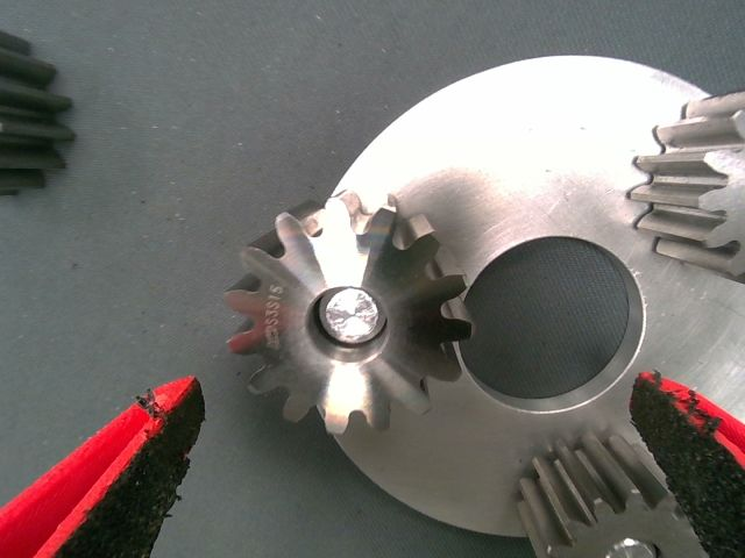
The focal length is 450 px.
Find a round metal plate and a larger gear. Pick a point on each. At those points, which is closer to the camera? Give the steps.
Round metal plate: at (548, 140), depth ≈ 11.2 cm
Larger gear: at (291, 320), depth ≈ 9.1 cm
Compare the depths: 9.1 < 11.2
Closer: larger gear
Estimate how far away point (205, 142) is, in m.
0.118
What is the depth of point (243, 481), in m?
0.146
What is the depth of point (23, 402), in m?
0.137
